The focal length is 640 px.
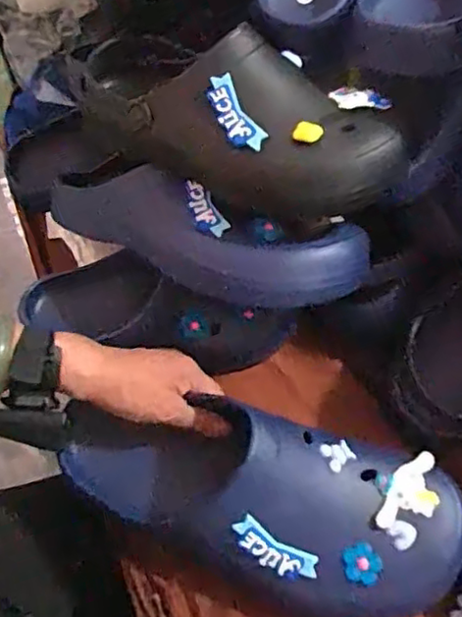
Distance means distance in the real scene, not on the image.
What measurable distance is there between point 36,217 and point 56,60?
18.1 cm

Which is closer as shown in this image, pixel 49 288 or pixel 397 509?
pixel 397 509

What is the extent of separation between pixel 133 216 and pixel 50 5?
31.6cm

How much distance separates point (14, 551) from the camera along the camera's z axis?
1.875ft

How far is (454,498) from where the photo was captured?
1.636 feet

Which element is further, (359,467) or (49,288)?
(49,288)

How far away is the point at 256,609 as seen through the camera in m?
0.510

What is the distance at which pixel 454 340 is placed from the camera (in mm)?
540

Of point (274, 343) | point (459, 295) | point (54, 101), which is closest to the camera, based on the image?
point (459, 295)

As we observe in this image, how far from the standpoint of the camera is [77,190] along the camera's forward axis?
22.46 inches

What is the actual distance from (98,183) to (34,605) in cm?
35.7

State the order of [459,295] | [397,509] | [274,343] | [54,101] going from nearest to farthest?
1. [397,509]
2. [459,295]
3. [274,343]
4. [54,101]

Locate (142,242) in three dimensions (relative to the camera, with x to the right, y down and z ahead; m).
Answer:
(-0.075, -0.057, 0.534)

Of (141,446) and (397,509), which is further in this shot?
(141,446)

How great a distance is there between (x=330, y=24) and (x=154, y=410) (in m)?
0.323

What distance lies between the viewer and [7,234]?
1400 mm

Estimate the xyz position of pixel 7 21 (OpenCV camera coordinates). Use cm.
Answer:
(-26.8, -34.3, 70.3)

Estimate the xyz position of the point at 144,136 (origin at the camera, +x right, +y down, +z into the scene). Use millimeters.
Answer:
(-70, -141, 503)

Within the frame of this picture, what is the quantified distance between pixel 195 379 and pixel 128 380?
5.5 cm

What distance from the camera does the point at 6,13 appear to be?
2.278 ft

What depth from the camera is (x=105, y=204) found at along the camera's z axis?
557mm

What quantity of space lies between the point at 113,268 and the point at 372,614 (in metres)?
0.343

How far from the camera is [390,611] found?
0.492m
